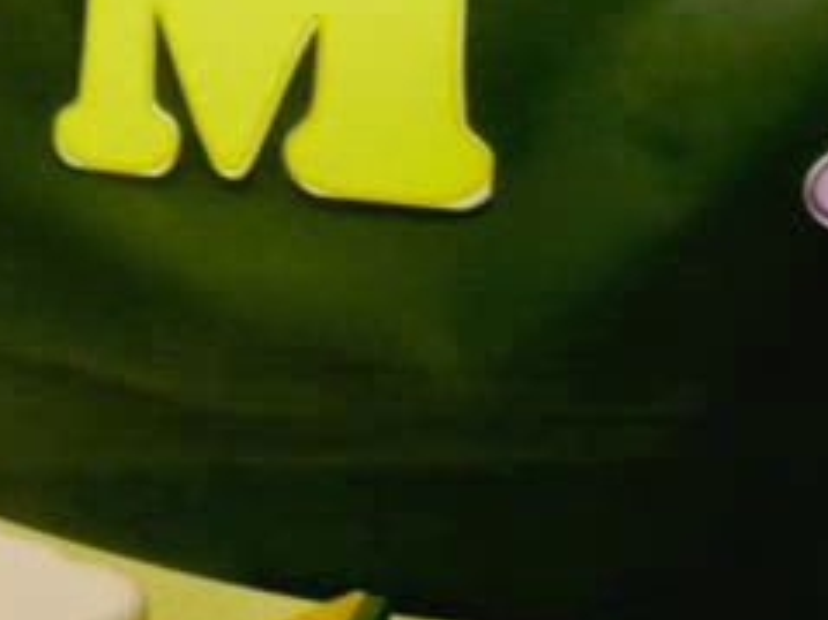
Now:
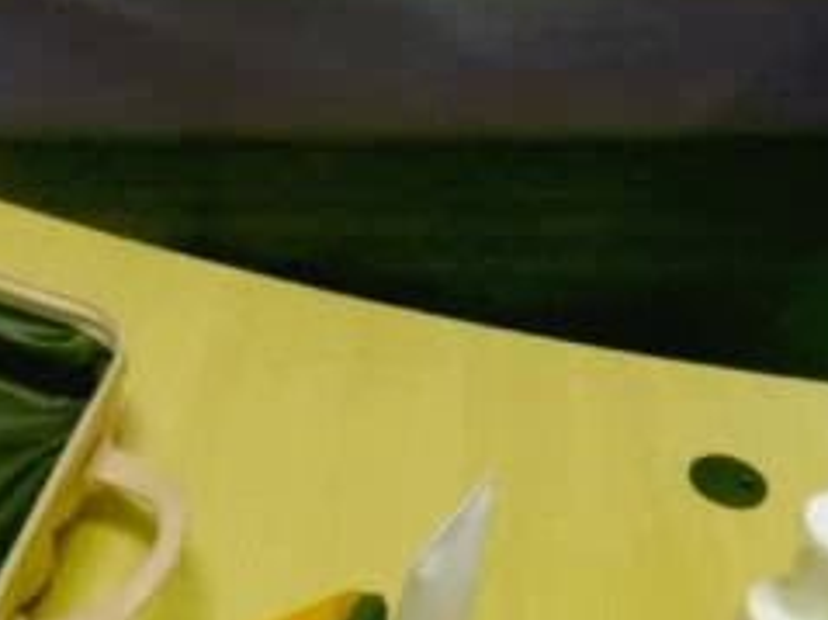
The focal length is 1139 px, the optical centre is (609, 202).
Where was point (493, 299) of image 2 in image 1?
[538, 605]
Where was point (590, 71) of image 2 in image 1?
[578, 386]
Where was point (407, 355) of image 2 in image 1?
out of view
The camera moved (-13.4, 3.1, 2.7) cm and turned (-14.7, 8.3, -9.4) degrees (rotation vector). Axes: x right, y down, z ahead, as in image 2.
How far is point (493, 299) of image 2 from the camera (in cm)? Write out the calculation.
Match in image 1: (538, 605)
Lens distortion: too large to triangulate
Depth by eye ≈ 86.1 cm
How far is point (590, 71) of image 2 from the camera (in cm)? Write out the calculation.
Match in image 1: (578, 386)
Lens distortion: too large to triangulate
Depth by eye ≈ 78.1 cm
